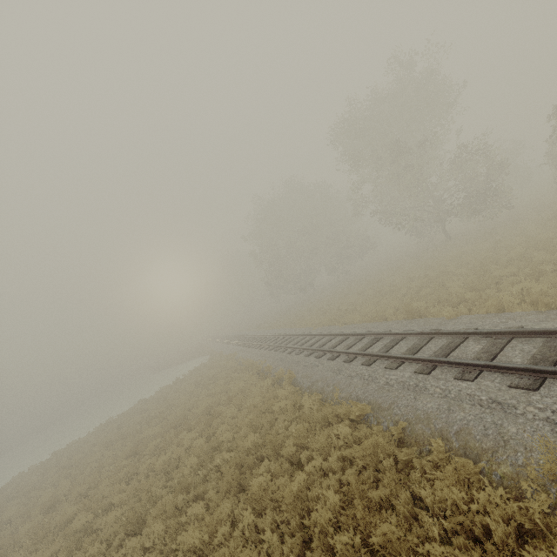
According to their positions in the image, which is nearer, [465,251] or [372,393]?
[372,393]

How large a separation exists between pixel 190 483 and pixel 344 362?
6.71 meters

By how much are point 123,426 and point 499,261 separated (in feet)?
92.5

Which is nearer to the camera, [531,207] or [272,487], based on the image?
[272,487]

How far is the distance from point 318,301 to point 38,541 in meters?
27.1

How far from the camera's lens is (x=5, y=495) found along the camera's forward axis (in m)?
19.9

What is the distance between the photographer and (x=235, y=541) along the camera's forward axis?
5.91 metres

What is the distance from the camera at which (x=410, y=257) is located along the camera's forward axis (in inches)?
1227

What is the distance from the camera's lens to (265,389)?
13.9 m

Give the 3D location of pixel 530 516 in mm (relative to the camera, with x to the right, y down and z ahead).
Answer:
(3506, 3312, 3875)

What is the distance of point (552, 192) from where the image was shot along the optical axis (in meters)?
25.8

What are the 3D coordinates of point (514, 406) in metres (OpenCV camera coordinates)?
(4.50, 2.44, 5.30)

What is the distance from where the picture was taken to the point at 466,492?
4680mm

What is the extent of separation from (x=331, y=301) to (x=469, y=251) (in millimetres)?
12678

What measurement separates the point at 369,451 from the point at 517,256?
41.8 ft

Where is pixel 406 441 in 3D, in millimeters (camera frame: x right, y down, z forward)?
(2922, 3740, 6383)

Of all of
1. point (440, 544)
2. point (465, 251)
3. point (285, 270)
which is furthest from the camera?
point (285, 270)

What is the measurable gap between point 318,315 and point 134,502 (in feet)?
57.9

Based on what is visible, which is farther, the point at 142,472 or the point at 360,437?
the point at 142,472

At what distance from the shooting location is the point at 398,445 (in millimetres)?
6496

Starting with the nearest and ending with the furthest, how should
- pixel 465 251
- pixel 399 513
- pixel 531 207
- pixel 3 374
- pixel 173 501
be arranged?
pixel 399 513, pixel 173 501, pixel 465 251, pixel 531 207, pixel 3 374
